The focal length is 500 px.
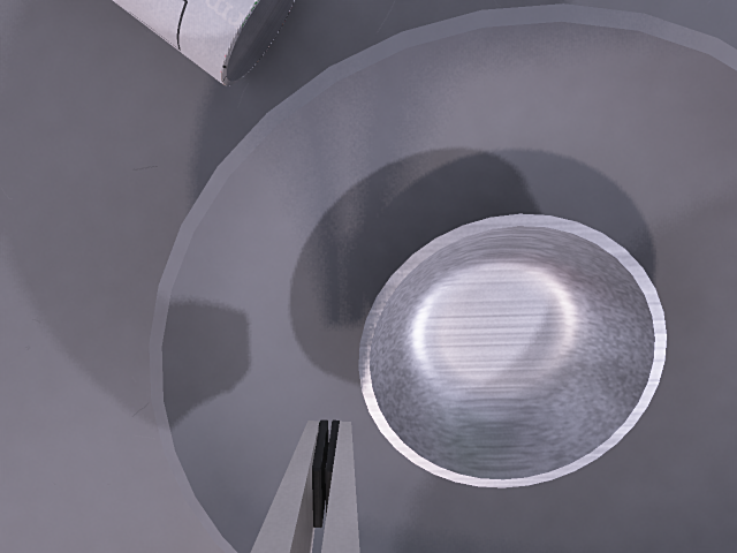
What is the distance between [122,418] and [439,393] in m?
0.11

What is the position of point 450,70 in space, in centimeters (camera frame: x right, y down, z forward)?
(1.8, -4.5, 10.9)

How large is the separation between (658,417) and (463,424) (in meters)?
0.06

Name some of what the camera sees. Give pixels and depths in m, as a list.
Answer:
- bowl (513,350): 0.155 m

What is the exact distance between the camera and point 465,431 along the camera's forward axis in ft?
0.51

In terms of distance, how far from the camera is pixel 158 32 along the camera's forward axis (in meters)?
0.12

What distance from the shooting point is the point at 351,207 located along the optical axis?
0.457 feet

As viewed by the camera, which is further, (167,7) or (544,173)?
(544,173)

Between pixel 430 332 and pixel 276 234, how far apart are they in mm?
56

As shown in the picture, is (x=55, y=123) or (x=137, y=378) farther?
(x=137, y=378)

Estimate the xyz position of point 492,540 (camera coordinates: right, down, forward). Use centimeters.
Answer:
(4.2, 8.9, 16.7)

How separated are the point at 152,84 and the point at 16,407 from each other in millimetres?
123

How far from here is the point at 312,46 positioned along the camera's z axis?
0.445ft

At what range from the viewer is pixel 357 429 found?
0.549ft

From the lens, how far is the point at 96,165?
0.15m

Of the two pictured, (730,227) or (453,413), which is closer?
(730,227)

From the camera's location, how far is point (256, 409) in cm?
14.9

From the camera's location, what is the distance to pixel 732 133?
112mm
